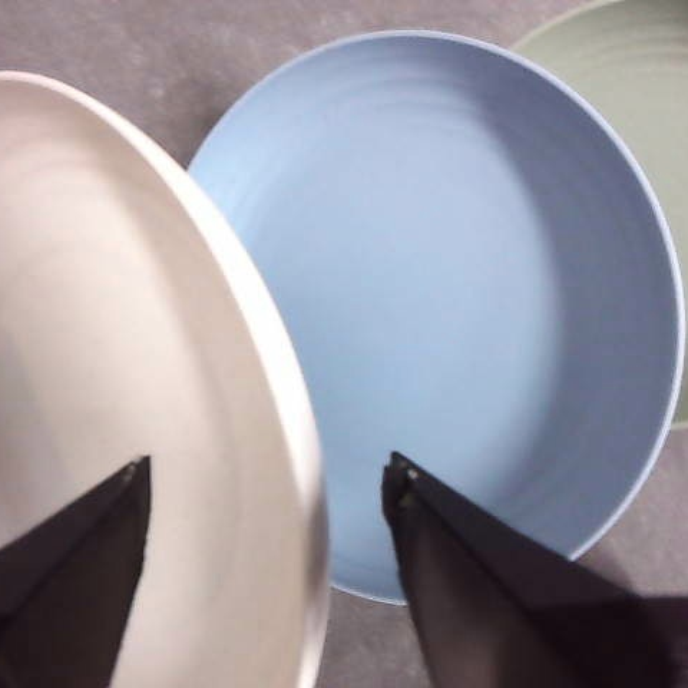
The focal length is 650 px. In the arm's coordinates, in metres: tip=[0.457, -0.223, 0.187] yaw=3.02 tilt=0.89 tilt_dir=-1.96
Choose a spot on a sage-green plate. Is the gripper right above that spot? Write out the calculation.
Sage-green plate: pixel (638, 58)
Spot straight below the gripper: (268, 476)
Error right in the image ≈ 0.191 m
Error up in the image ≈ 0.223 m
Image right, in the arm's axes = (cos(yaw), sin(yaw)) = (cos(3.02), sin(3.02)) = (-0.993, 0.121)
Image up, in the arm's axes = (-sin(yaw), cos(yaw)) = (-0.121, -0.993)
Move = error right × image right + error up × image up = 0.191 × (-0.993, 0.121) + 0.223 × (-0.121, -0.993) = (-0.217, -0.198) m
New position = tip + move = (0.457, -0.223) + (-0.217, -0.198) = (0.240, -0.421) m
Distance to move = √((-0.217)² + (-0.198)²) = 0.294 m
Lined up (within 0.02 m)? 0.294 ≥ 0.02, so no
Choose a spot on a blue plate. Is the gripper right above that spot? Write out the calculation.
Blue plate: pixel (450, 228)
Spot straight below the gripper: (268, 476)
Error right in the image ≈ 0.082 m
Error up in the image ≈ 0.110 m
Image right, in the arm's axes = (cos(yaw), sin(yaw)) = (cos(3.02), sin(3.02)) = (-0.993, 0.121)
Image up, in the arm's axes = (-sin(yaw), cos(yaw)) = (-0.121, -0.993)
Move = error right × image right + error up × image up = 0.082 × (-0.993, 0.121) + 0.110 × (-0.121, -0.993) = (-0.095, -0.099) m
New position = tip + move = (0.457, -0.223) + (-0.095, -0.099) = (0.362, -0.322) m
Distance to move = √((-0.095)² + (-0.099)²) = 0.137 m
Lined up (within 0.02 m)? 0.137 ≥ 0.02, so no
